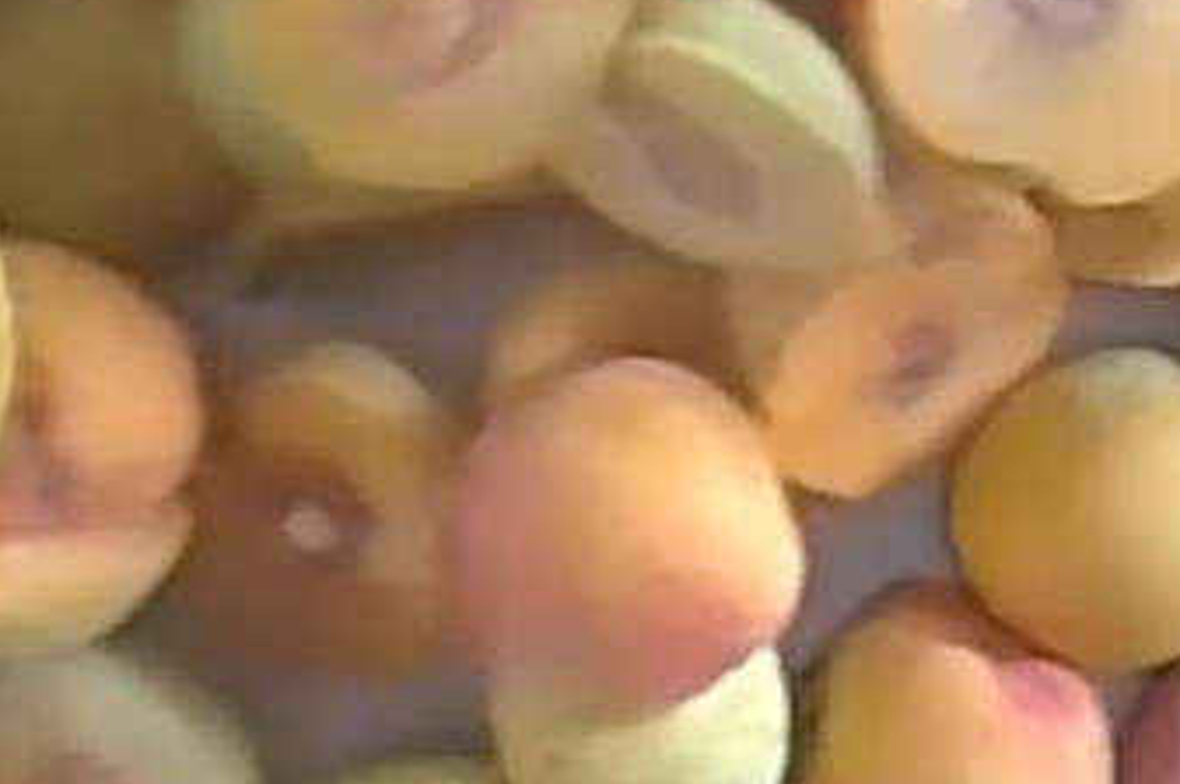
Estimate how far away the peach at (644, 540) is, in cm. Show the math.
Edge pixels: (441, 540), (803, 540)
Real size ≈ 5.9 cm
Size in the image = 803 - 441 = 362 px
Focal length ≈ 2490 px
Depth = focal length * real size / size in the image = 2490 * 5.9 / 362 = 40.6 cm
